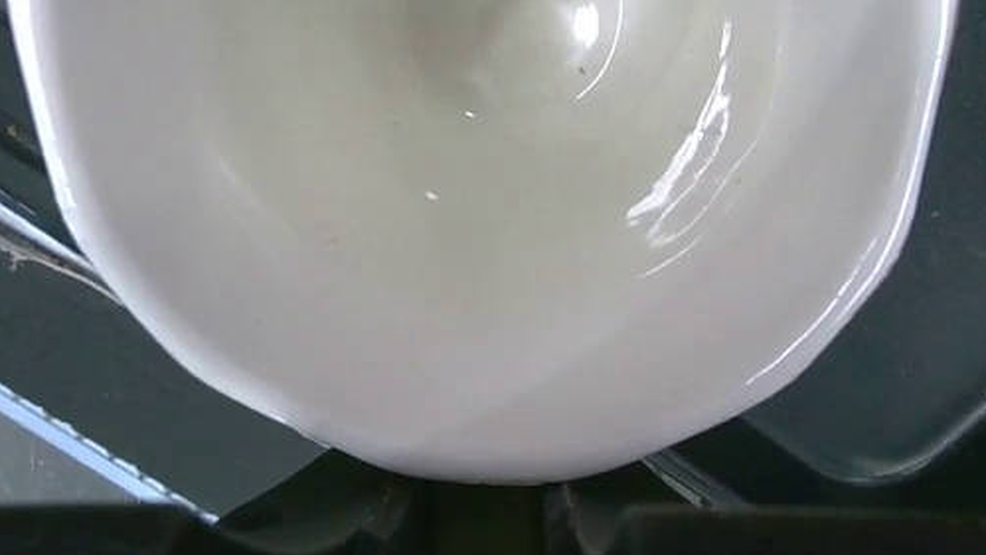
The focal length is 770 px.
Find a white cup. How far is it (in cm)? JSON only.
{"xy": [489, 135], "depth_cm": 11.9}
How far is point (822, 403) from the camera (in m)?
0.202
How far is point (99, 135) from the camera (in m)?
0.076
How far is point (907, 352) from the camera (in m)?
0.194
